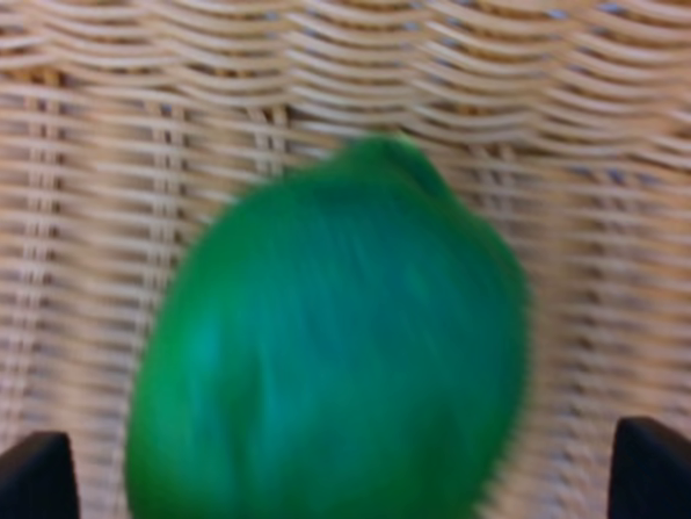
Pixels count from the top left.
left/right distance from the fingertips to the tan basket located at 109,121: Something like 5 centimetres to the left.
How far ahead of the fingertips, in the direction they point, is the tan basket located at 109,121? Looks like 7 centimetres.
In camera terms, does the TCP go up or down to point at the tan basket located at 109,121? Up, in the camera frame.
